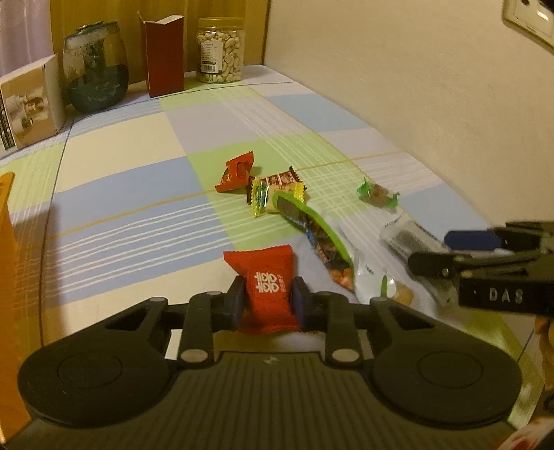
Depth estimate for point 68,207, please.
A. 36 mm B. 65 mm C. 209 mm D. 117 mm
C
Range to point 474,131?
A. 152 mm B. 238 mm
B
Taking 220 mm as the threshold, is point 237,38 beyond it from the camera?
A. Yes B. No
A
